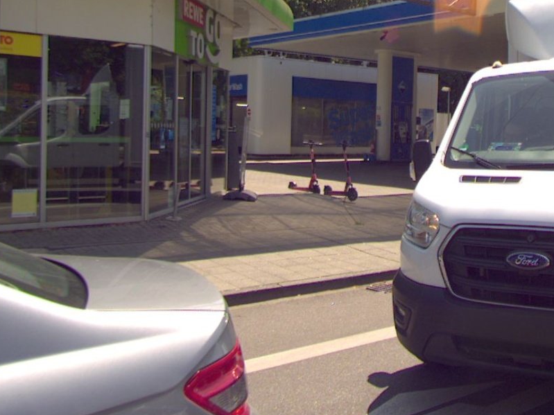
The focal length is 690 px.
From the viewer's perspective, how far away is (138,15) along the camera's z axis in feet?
31.6

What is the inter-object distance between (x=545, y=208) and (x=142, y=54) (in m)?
7.32

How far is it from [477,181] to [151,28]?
685cm

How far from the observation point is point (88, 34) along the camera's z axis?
9.27 m

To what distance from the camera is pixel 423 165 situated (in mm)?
5019

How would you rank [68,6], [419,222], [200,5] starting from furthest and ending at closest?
[200,5]
[68,6]
[419,222]

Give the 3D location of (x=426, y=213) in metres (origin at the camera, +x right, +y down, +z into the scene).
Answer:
(0.93, 0.03, 4.19)

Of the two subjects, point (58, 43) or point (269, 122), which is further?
point (269, 122)

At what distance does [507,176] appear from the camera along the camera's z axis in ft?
12.9

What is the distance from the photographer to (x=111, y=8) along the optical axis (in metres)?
9.41

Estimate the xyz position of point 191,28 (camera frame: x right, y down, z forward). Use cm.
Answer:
(-138, -284, 1134)

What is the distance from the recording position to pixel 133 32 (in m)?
9.61

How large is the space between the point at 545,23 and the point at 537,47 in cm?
22

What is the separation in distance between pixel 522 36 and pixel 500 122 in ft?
3.17

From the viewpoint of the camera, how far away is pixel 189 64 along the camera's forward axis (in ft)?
38.5

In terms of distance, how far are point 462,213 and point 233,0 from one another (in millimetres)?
8167

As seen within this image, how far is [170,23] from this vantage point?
10425 millimetres

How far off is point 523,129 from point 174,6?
6691 millimetres

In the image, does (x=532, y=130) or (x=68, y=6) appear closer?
(x=532, y=130)

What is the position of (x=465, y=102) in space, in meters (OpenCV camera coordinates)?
(1.42, -0.76, 5.01)

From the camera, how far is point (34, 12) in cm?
889

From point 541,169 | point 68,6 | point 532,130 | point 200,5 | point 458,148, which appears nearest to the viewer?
point 541,169

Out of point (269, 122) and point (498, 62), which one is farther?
point (269, 122)
